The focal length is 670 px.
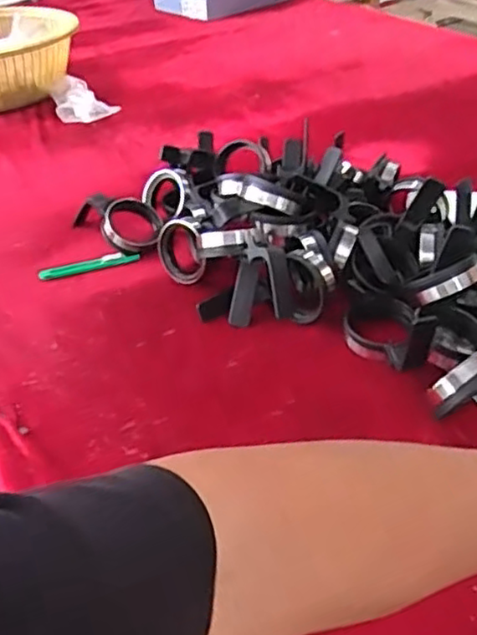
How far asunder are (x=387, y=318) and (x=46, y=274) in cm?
38.6

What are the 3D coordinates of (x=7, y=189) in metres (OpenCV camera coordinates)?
(-0.333, -0.187, 0.936)

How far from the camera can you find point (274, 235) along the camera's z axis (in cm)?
71.2

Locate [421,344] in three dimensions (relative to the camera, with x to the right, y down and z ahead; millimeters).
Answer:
(157, 22, 588)

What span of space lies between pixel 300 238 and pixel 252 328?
0.109m

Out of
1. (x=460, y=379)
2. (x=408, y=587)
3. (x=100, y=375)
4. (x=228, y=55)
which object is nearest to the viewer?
(x=408, y=587)

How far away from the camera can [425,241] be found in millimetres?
695

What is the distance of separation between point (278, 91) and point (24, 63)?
0.452 m

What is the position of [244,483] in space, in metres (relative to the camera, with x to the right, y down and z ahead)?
(0.002, 0.069, 0.283)

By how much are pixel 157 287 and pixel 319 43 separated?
92.5cm

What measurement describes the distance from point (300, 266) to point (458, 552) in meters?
0.383

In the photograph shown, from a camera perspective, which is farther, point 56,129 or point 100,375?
point 56,129

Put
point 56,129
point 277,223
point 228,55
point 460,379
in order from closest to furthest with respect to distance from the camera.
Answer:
point 460,379
point 277,223
point 56,129
point 228,55

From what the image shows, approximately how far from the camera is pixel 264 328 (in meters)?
0.675

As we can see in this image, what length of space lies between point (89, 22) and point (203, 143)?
0.932 metres

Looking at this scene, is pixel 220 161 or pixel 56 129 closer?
pixel 220 161

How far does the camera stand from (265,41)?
1457 mm

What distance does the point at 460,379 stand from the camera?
0.528m

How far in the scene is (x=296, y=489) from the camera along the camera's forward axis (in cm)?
29.1

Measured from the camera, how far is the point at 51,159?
101.8 cm

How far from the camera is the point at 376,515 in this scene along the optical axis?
307 millimetres

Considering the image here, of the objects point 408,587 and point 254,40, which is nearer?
point 408,587

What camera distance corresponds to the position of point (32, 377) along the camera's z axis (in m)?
0.624
